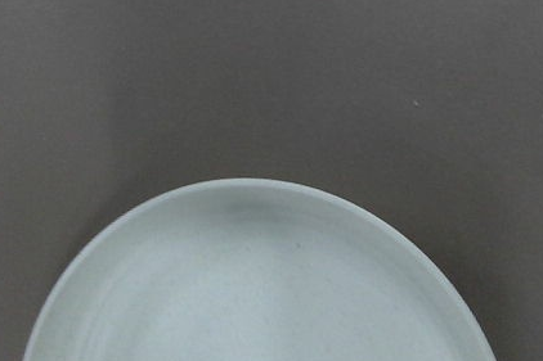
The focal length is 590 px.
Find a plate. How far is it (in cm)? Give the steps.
Location: (234, 298)
Opposite edges: (49, 298), (460, 298)
Size in the image = 460 - 49 = 411 px
Real size ≈ 15.8 cm
Distance = focal length * real size / size in the image = 590 * 15.8 / 411 = 22.7 cm
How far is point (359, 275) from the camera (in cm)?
22.9
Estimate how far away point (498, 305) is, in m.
0.22
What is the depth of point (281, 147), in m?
0.25
